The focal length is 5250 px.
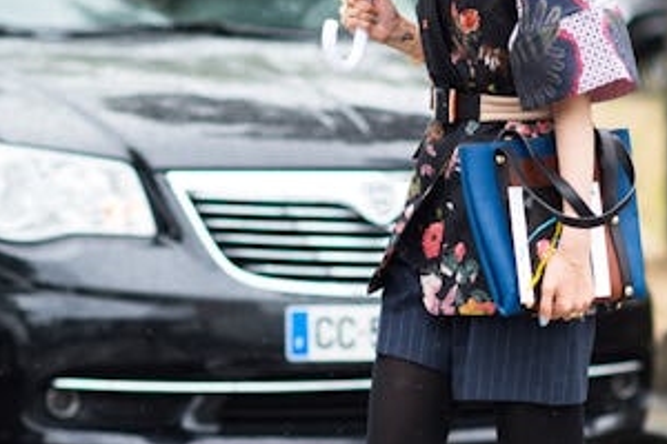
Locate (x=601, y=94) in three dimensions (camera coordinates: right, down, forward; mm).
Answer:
(427, -204, 8367)

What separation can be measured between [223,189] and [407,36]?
3164mm

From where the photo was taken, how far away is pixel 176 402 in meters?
12.1

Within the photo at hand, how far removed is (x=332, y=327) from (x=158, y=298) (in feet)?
1.34

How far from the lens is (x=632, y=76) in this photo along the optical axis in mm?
8467

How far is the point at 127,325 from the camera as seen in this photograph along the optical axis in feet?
39.3

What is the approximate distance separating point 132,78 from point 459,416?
123 centimetres

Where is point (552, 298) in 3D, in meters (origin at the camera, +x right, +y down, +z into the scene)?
(0.35, 0.12, 8.40)

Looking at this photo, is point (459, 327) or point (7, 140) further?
point (7, 140)

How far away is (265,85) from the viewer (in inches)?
515

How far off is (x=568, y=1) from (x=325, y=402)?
13.1ft

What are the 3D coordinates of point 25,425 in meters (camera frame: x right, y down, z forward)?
(-0.71, 0.47, 12.07)

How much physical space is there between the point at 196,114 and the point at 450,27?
4.12 metres

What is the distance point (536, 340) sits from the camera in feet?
28.2

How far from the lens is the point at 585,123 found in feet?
27.6

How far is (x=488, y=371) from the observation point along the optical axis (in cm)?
856

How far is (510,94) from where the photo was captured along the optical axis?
8.50 metres

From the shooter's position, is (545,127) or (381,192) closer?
(545,127)

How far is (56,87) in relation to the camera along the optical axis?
12729mm

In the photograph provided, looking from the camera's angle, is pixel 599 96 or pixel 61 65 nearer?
pixel 599 96

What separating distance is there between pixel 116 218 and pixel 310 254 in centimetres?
46
